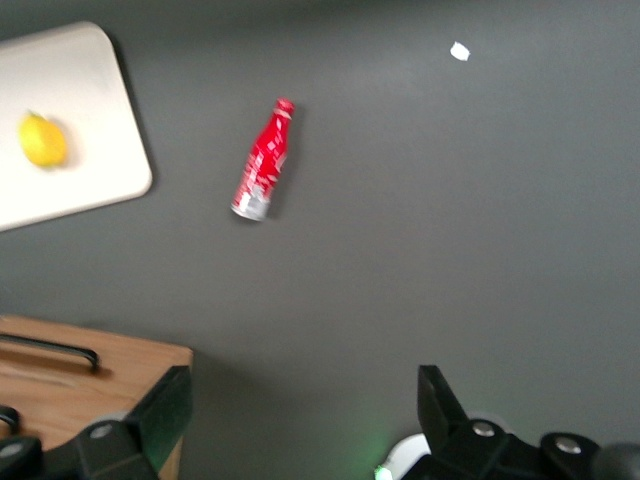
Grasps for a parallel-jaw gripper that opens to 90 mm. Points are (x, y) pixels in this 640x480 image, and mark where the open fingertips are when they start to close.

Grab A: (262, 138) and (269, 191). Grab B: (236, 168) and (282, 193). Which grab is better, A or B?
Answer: B

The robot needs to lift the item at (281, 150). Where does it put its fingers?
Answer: [[246, 152], [289, 166]]

